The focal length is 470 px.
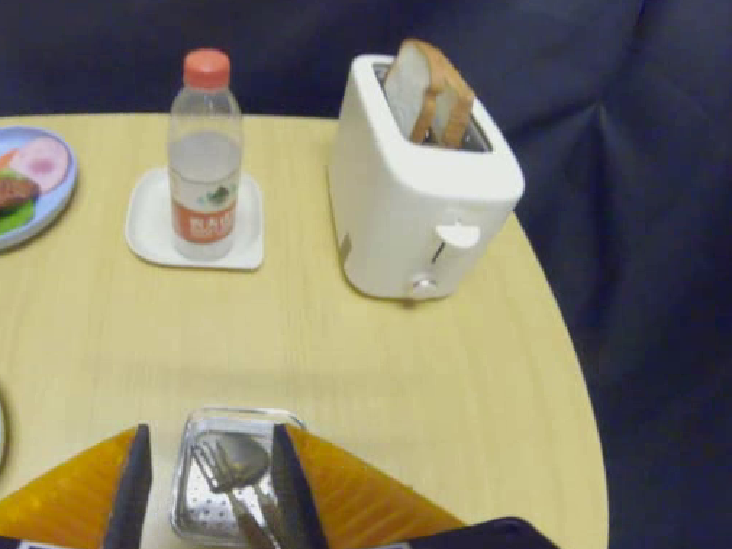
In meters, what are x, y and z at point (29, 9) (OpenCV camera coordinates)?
(-0.446, -0.440, 0.429)

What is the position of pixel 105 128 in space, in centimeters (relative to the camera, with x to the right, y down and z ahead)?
(-33.8, -22.5, 52.2)

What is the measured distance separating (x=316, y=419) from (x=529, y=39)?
0.705 m

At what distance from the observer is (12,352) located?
32.2 centimetres

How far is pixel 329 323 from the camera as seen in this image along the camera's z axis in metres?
0.434

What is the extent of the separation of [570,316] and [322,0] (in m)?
0.783

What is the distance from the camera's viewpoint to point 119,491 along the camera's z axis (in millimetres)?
92

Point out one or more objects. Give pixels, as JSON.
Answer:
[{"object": "wire cutlery holder", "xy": [228, 477]}]

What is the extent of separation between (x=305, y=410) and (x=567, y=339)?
1.004 ft

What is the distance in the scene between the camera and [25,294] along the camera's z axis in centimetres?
35.9

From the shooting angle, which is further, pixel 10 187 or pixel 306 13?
pixel 306 13

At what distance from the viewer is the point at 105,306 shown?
381 mm

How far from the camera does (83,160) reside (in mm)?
480

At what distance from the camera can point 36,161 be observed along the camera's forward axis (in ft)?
1.429

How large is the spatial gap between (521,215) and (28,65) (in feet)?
3.203

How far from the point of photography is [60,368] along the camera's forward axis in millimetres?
331

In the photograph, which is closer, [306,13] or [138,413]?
[138,413]

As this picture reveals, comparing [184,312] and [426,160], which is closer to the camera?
[426,160]
